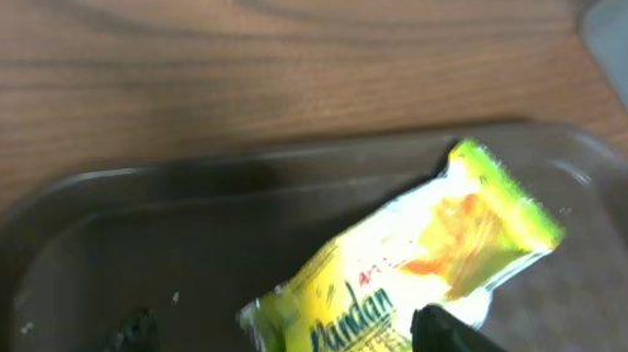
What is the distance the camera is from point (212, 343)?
0.482 ft

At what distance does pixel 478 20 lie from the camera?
0.27 metres

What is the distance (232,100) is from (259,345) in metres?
0.11

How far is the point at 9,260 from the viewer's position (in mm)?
135

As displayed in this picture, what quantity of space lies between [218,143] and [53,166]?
2.65 inches

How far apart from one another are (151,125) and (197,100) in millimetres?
25

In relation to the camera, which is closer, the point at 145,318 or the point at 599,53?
the point at 145,318

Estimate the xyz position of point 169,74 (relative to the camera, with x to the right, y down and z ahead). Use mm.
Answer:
(-68, -48, 190)

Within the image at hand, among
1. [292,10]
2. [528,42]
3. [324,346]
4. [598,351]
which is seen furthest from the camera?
[528,42]

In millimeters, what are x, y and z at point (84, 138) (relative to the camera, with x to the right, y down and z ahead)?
(-96, -16, 166)

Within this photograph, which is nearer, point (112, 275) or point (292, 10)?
point (112, 275)

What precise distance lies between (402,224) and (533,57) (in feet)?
0.56

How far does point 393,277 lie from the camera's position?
15.5 centimetres

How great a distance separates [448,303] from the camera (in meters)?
0.16

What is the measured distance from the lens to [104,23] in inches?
7.54

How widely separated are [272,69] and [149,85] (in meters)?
0.06

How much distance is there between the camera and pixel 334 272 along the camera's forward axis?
0.500ft

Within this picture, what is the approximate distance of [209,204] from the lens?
16.8 centimetres

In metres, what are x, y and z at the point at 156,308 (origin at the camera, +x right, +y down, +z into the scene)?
(-0.058, 0.049, 0.146)

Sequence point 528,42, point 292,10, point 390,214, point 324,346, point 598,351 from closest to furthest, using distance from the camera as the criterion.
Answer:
point 324,346, point 390,214, point 598,351, point 292,10, point 528,42

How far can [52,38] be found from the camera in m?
0.18

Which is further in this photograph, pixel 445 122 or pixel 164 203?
pixel 445 122

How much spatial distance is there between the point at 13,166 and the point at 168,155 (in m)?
0.06
